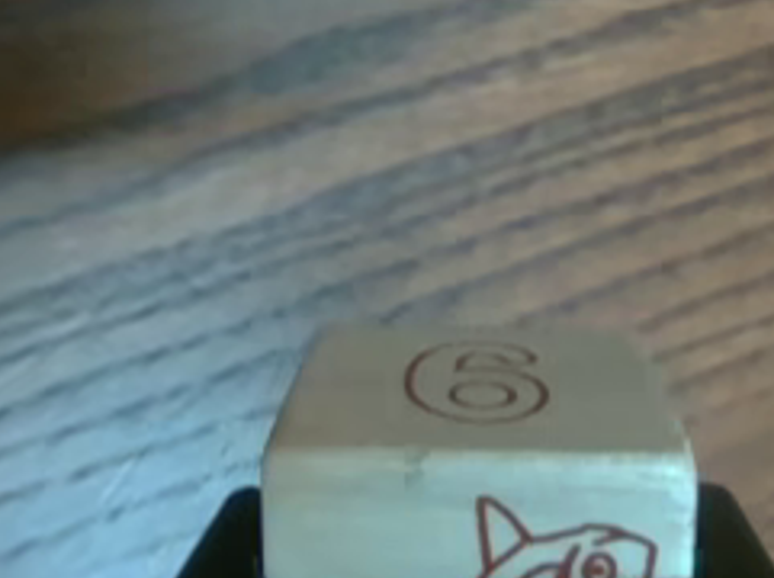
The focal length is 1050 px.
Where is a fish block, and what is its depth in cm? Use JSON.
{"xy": [480, 480], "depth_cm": 7.3}
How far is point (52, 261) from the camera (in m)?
0.139
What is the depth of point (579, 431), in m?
0.077
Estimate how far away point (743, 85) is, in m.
0.172
